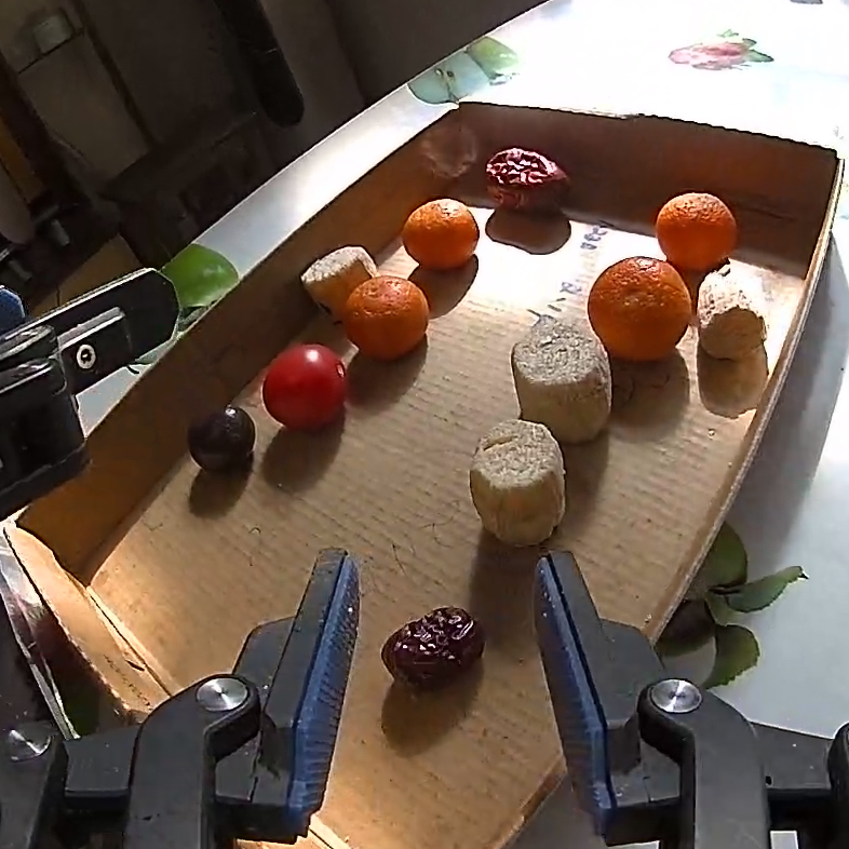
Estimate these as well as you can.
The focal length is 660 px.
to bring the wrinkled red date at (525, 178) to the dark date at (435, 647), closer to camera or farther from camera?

closer

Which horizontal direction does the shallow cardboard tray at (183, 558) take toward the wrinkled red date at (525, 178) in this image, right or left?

right

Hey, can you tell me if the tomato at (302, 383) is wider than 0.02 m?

yep

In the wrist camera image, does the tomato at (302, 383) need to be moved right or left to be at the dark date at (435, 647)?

right

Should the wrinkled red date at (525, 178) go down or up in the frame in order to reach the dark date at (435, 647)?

down

